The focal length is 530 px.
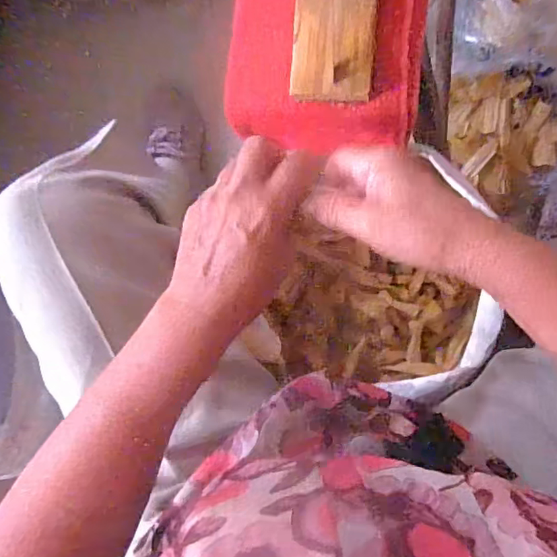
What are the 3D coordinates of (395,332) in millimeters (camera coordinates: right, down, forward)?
(146, 66, 639)

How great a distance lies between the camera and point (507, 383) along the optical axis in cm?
41.8

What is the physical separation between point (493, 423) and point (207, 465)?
0.237 m

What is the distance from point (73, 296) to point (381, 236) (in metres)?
0.258

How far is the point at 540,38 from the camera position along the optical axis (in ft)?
2.210

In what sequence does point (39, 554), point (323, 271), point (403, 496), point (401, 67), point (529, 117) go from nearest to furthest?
point (403, 496) < point (39, 554) < point (401, 67) < point (323, 271) < point (529, 117)

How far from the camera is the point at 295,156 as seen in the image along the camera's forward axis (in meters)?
0.369

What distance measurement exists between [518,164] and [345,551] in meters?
0.637

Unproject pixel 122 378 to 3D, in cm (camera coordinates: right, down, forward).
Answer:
(-9.2, 6.1, 33.2)

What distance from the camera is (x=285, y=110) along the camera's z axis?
0.421 m

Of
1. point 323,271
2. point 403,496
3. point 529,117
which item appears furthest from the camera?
point 529,117

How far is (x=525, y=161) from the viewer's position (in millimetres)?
707

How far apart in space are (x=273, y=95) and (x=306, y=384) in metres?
0.249

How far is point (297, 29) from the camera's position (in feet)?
1.297

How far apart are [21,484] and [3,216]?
8.41 inches

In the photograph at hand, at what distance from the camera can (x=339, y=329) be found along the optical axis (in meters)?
0.644

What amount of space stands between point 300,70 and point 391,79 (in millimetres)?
69

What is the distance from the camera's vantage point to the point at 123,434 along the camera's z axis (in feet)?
1.053

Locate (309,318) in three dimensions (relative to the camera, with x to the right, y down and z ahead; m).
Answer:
(0.041, 0.049, 0.648)

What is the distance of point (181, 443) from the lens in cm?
45.6

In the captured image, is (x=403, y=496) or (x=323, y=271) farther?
(x=323, y=271)

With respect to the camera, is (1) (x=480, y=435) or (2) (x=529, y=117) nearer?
(1) (x=480, y=435)

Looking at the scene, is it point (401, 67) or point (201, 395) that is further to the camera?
point (201, 395)
